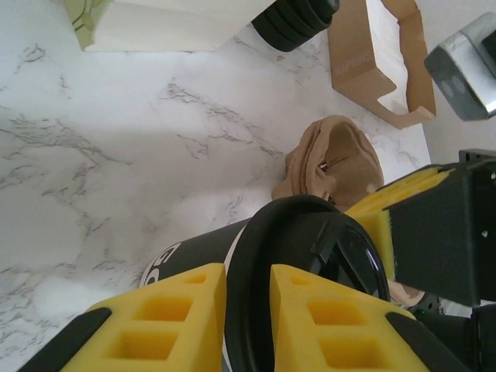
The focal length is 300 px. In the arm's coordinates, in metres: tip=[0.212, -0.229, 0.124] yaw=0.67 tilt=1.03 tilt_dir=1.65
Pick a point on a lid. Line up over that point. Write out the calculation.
Lid: pixel (310, 256)
Spot straight below the gripper: (249, 279)
Offset right in the image: about 0.020 m
Offset up in the image: about 0.007 m
Image right, in the arm's axes = (cos(yaw), sin(yaw)) = (cos(0.67), sin(0.67)) = (0.784, 0.621)
Image up, in the arm's axes = (-sin(yaw), cos(yaw)) = (-0.621, 0.784)
Move = offset right * image right + offset up * image up = 0.020 * (0.784, 0.621) + 0.007 * (-0.621, 0.784) = (0.011, 0.018) m
Goal = tip + move = (0.212, -0.229) + (0.011, 0.018) = (0.223, -0.211) m
Length of the move = sqrt(0.011^2 + 0.018^2) = 0.021 m
Lined up before moving (within 0.02 m)? 0.021 >= 0.02, so no
